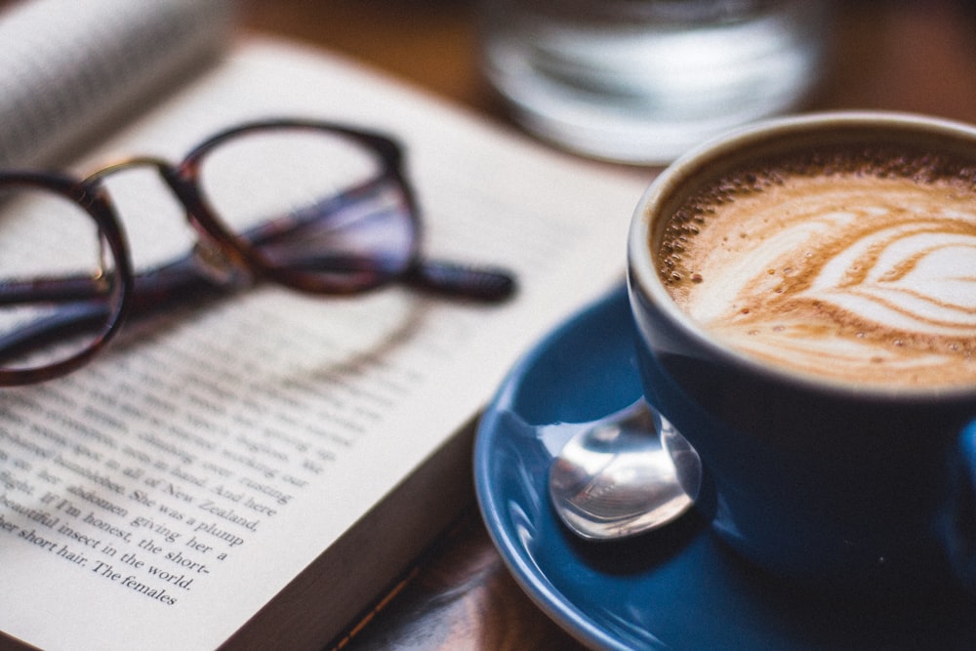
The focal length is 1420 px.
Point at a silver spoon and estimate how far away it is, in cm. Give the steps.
Location: (625, 475)
Edge pixels: (552, 501), (693, 450)
Size in the image = sqrt((693 - 552)^2 + (501 - 450)^2) = 150 px
True size: about 2.8 cm
Distance = focal length * true size / size in the image = 1420 * 2.8 / 150 = 26.5 cm
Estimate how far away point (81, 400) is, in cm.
29.8
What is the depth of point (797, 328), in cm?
24.1
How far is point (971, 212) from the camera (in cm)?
26.2
